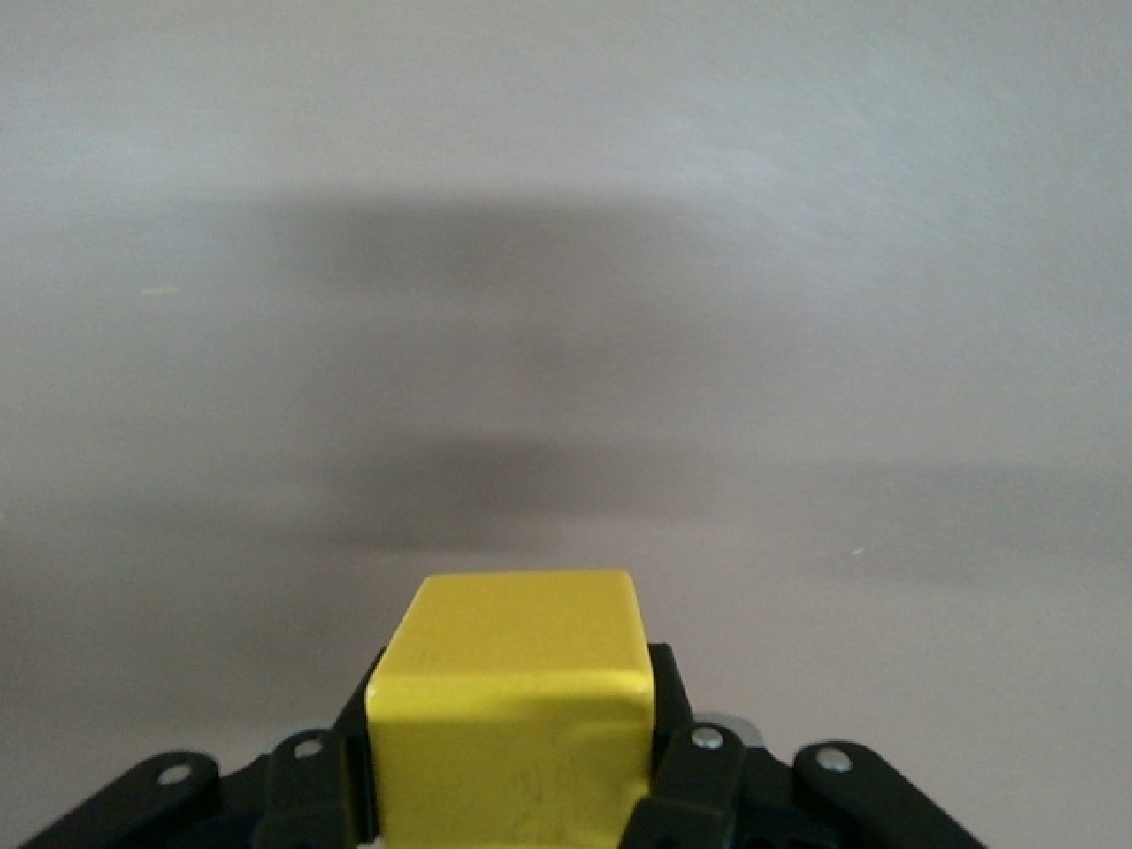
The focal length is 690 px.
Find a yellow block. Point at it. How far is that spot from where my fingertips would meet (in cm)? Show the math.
Where the fingertips would meet: at (525, 676), depth ≈ 16.4 cm
Yellow block: at (508, 694), depth ≈ 11.8 cm
Forward = object depth − fingertip depth = 11.8 − 16.4 = -4.6 cm
Right of the fingertips ≈ 0.0 cm
Down from the fingertips ≈ -1.3 cm
Distance = √(forward² + right² + down²) = √((-4.6)² + 0.0² + (-1.3)²) = 4.8 cm
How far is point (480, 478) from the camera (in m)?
0.30
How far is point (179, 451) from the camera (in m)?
0.31
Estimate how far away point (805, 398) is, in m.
0.27
